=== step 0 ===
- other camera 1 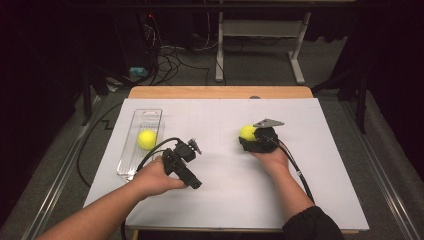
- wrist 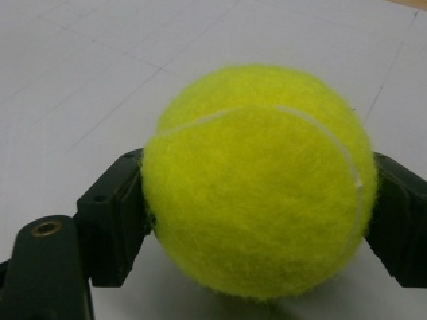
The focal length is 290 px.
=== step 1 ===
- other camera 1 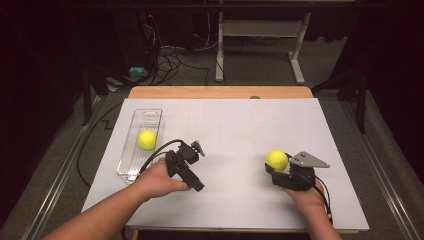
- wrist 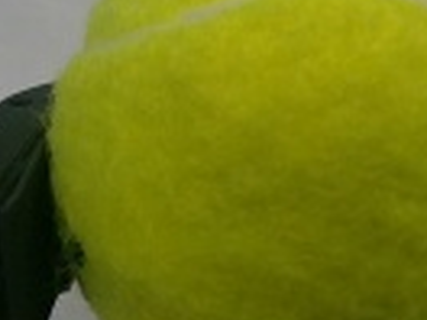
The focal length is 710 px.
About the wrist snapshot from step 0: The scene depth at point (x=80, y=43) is 20.2 centimeters.
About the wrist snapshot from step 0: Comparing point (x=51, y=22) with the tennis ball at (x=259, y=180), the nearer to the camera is the tennis ball at (x=259, y=180).
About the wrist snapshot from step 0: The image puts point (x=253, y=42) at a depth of 19.4 centimeters.
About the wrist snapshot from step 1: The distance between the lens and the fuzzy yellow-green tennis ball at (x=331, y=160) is 4.9 centimeters.
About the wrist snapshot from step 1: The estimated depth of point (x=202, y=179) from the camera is 5.2 centimeters.
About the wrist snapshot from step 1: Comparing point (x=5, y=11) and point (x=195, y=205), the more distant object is point (x=5, y=11).
